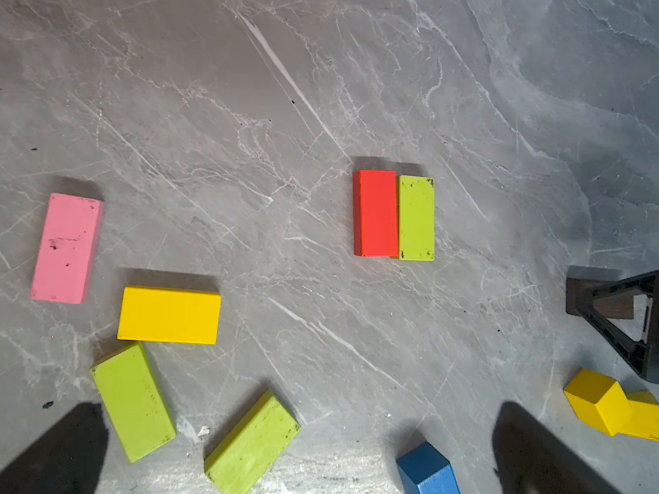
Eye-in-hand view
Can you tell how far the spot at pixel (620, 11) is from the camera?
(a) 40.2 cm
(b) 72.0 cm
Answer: (a) 40.2 cm
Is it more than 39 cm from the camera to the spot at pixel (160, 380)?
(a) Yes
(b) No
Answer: (b) No
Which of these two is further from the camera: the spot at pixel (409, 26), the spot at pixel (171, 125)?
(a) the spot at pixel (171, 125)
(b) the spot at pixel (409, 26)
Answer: (b) the spot at pixel (409, 26)
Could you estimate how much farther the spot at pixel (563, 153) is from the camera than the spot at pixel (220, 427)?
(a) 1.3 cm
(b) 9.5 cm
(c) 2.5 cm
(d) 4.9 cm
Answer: (b) 9.5 cm
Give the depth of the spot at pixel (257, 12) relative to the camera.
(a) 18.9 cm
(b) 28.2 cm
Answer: (b) 28.2 cm
